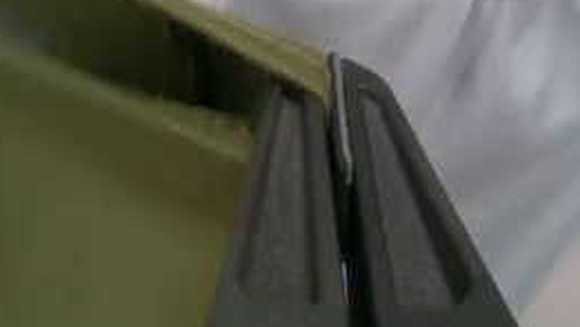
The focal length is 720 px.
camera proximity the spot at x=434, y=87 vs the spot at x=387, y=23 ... the spot at x=387, y=23
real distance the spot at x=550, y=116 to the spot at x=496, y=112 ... 4.2 centimeters
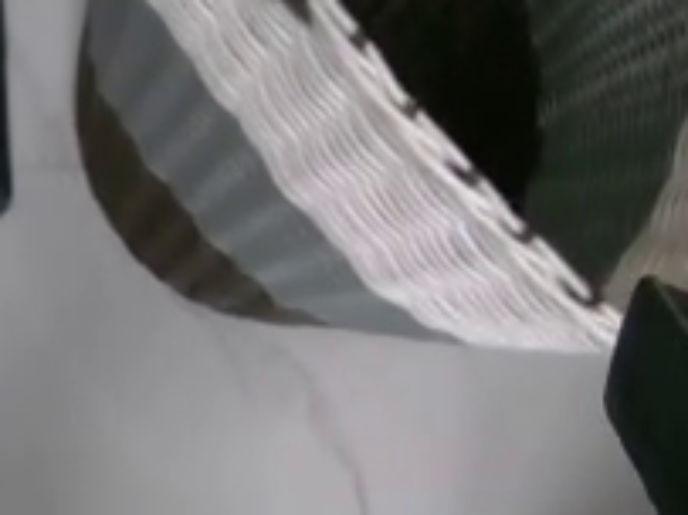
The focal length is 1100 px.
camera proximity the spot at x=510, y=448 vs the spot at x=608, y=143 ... the spot at x=608, y=143
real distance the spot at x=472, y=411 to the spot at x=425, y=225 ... 46.5 centimeters
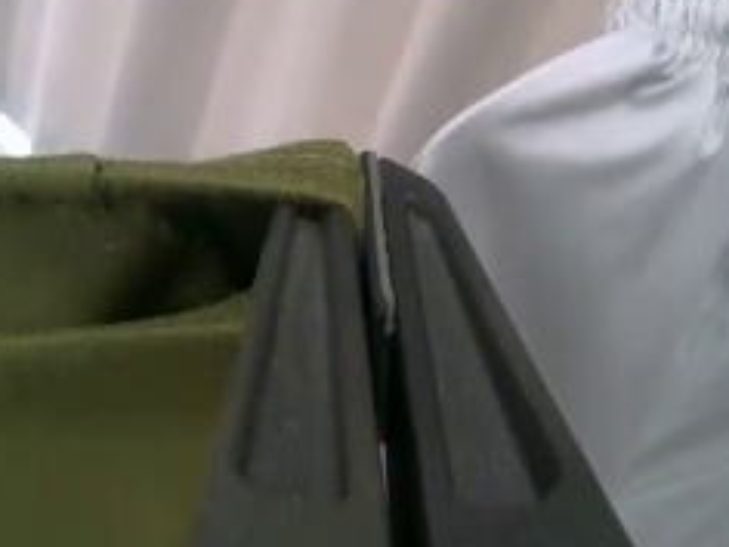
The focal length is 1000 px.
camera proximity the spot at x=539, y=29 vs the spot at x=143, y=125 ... the spot at x=539, y=29
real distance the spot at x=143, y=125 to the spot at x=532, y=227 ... 119.5 centimeters
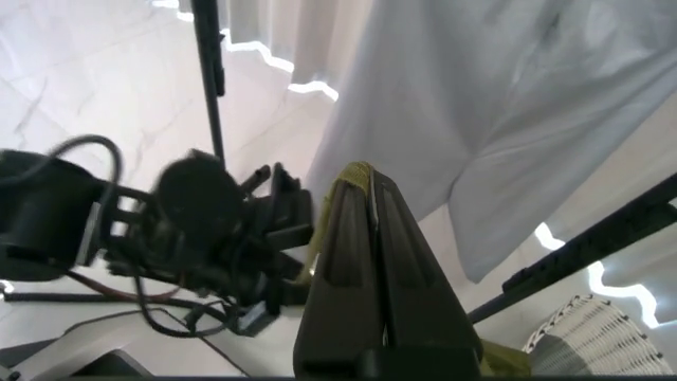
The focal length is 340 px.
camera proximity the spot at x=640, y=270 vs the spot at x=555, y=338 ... the spot at x=555, y=338
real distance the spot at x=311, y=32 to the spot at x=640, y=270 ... 142.0 centimeters
